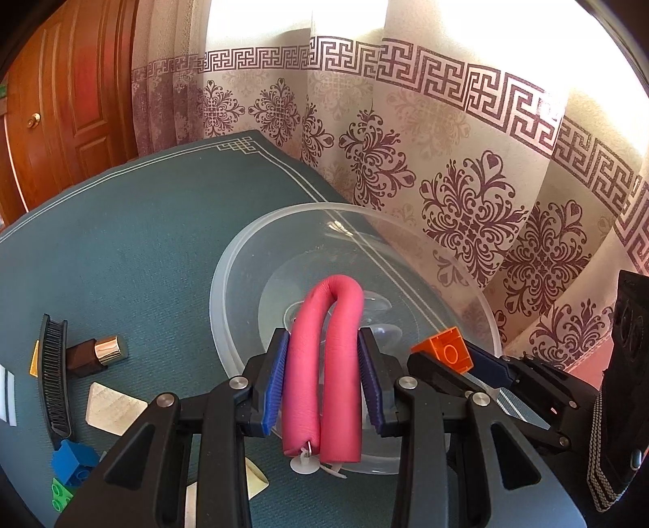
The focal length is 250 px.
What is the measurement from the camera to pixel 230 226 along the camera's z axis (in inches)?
9.84

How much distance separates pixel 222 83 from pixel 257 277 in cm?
45.7

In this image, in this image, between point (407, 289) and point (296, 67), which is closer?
point (407, 289)

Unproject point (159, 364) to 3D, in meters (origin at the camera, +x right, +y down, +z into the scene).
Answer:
(-0.119, 0.069, 0.147)

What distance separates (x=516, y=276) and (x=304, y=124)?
303mm

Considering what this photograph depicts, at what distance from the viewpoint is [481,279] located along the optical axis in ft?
0.591

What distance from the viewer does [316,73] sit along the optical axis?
222 millimetres

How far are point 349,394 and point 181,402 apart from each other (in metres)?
0.064

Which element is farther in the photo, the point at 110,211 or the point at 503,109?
the point at 110,211

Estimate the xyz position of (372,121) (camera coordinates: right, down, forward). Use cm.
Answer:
(4.8, -14.0, 19.9)

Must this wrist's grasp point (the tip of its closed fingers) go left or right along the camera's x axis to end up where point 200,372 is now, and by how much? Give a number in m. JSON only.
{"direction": "left", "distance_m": 0.085}

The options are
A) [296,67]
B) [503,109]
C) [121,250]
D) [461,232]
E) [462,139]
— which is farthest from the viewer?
[296,67]

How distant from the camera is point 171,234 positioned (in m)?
0.232

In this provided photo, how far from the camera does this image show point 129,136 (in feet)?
2.663

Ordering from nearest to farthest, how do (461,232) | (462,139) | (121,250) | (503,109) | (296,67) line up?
(503,109)
(462,139)
(461,232)
(121,250)
(296,67)

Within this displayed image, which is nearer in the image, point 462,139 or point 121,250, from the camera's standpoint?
point 462,139

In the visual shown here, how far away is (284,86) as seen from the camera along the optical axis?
37.3 centimetres

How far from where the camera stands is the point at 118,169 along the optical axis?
32.3 centimetres

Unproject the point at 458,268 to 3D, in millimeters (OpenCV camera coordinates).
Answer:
(122, -3, 197)

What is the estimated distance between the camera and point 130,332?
15.7cm

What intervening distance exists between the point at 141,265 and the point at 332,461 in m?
0.235

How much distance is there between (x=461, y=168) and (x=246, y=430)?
0.206 metres

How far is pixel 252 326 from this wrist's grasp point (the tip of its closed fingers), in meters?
0.064

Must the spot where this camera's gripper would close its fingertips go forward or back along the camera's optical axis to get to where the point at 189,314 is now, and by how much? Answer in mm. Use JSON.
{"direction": "forward", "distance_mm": 48}

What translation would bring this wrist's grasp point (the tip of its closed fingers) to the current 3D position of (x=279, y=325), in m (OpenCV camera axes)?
(-0.030, 0.004, 0.046)

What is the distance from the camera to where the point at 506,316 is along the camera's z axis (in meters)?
0.210

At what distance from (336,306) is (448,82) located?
0.197 meters
